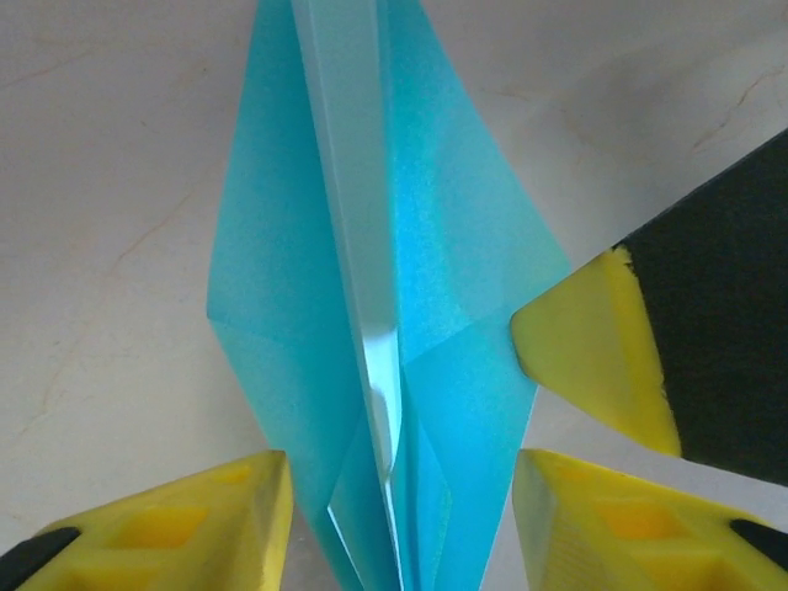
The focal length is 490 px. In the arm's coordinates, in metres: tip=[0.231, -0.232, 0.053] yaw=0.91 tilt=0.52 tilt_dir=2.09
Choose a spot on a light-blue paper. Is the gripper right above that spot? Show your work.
Light-blue paper: at (382, 249)
Spot straight below the gripper: (377, 434)
Error right in the image ≈ 0.003 m
Error up in the image ≈ 0.049 m
Image right, in the arm's axes = (cos(yaw), sin(yaw)) = (cos(0.91), sin(0.91)) = (0.614, 0.790)
Image up, in the arm's axes = (-sin(yaw), cos(yaw)) = (-0.790, 0.614)
Move = error right × image right + error up × image up = 0.003 × (0.614, 0.790) + 0.049 × (-0.790, 0.614) = (-0.037, 0.032) m
Goal = tip + move = (0.231, -0.232) + (-0.037, 0.032) = (0.194, -0.200) m
Length of the move = √((-0.037)² + 0.032²) = 0.049 m
Lined up (within 0.02 m)? 0.049 ≥ 0.02, so no
